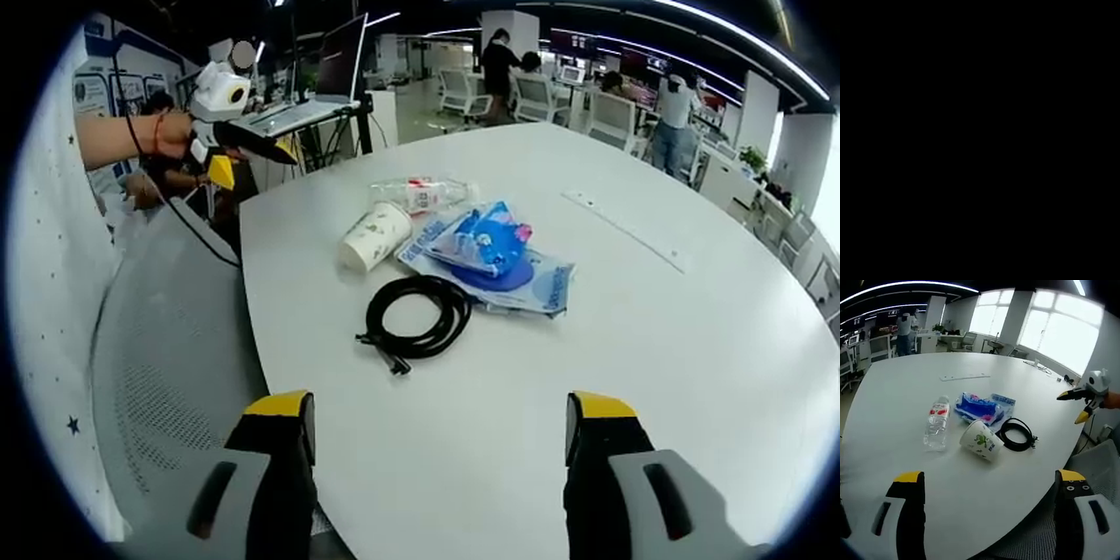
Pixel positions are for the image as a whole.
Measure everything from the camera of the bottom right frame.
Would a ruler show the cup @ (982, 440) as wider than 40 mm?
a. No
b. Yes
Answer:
b. Yes
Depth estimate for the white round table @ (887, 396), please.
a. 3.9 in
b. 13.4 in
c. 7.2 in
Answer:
b. 13.4 in
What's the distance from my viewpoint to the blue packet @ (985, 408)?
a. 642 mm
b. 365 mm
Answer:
b. 365 mm
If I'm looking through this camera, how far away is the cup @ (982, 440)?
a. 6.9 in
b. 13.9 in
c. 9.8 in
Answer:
c. 9.8 in
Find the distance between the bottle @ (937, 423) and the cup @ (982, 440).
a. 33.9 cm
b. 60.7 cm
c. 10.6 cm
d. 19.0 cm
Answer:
c. 10.6 cm
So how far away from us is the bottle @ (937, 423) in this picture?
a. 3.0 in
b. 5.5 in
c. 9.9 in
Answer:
c. 9.9 in
